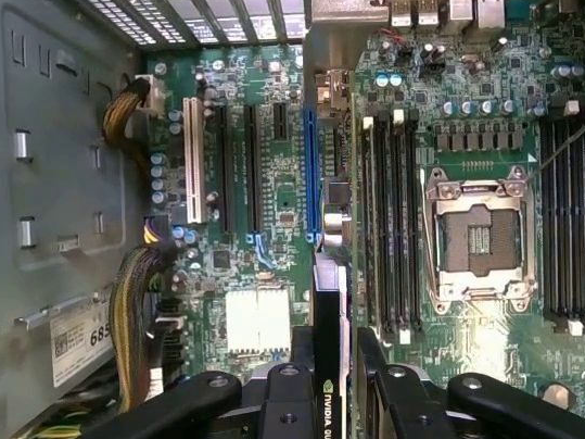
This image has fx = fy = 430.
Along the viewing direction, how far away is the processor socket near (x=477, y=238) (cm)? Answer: 29.4 centimeters
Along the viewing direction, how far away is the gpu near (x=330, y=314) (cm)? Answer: 14.5 centimeters
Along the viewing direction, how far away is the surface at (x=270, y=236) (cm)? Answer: 30.5 centimeters
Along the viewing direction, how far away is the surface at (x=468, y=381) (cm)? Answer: 10.7 centimeters
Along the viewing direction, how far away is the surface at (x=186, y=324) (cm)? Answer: 31.2 centimeters
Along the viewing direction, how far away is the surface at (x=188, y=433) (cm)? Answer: 9.6 centimeters
